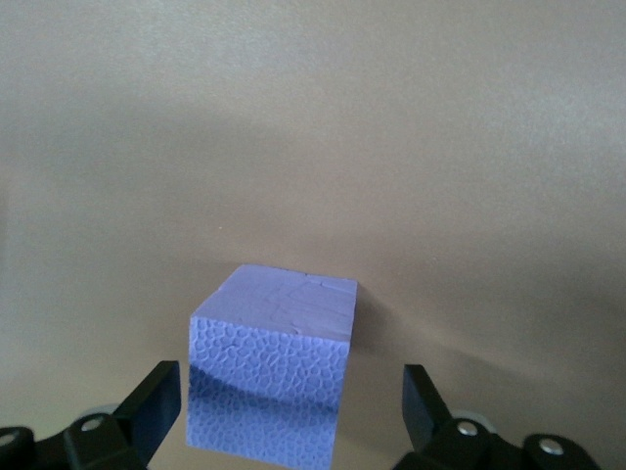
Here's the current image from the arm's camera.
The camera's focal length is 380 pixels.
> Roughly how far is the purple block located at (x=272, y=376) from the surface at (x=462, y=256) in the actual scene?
Roughly 10.5 cm
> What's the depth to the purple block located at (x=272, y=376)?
Roughly 13.7 cm
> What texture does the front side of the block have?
A bumpy, pebbled, cell-like texture
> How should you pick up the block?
Line the fingers up with two opposite sides of it and close them gently, since it looks like soft foam.
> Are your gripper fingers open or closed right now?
My gripper fingers are open, with a wide gap between them.
